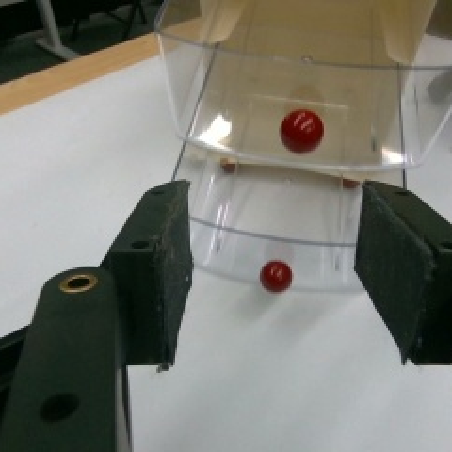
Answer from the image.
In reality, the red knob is 1.6 cm wide.
